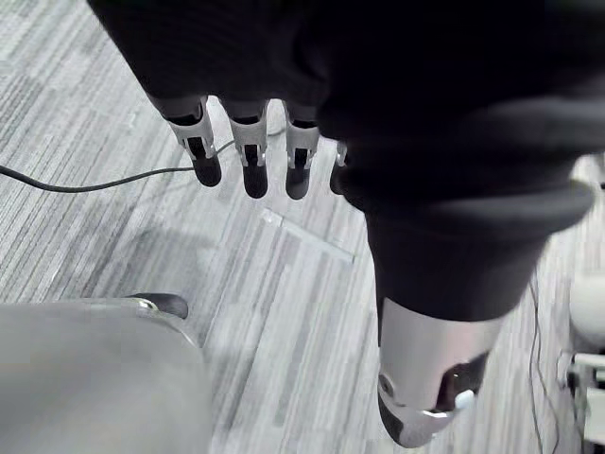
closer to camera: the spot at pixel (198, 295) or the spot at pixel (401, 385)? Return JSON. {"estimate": "spot at pixel (401, 385)"}
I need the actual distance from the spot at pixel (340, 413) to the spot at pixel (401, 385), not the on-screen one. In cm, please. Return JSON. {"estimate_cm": 79.3}
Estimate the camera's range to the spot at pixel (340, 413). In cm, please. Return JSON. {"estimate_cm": 76.7}
